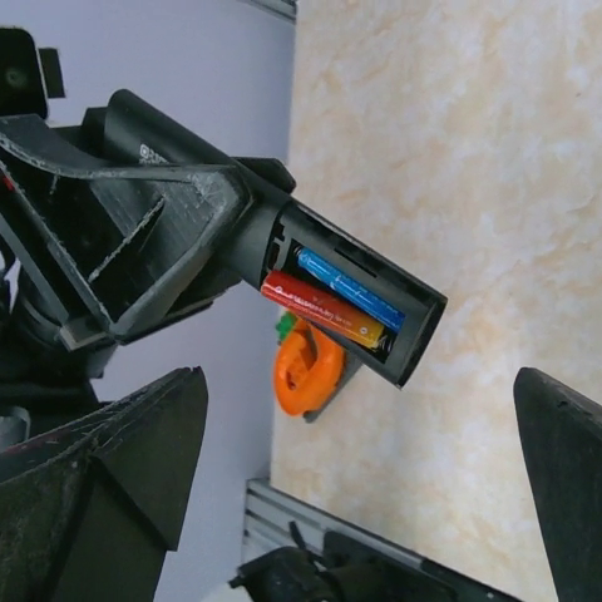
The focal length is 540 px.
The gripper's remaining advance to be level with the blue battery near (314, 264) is 4.2 cm.
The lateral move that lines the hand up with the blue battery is 1.4 cm left.
